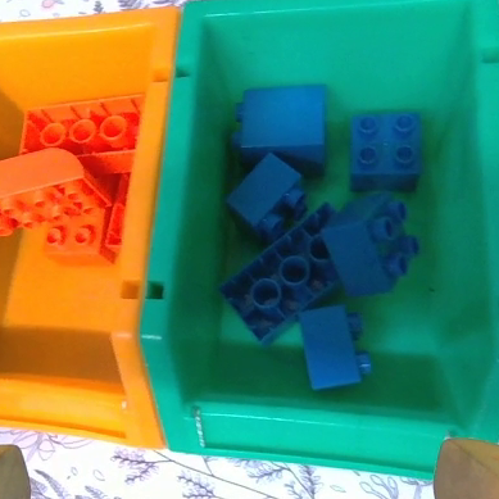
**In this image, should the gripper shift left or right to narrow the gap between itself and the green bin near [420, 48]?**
right

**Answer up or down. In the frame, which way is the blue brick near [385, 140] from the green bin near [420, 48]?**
down

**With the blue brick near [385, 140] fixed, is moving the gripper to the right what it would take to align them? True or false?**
true

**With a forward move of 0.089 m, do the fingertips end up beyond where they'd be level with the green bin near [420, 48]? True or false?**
false

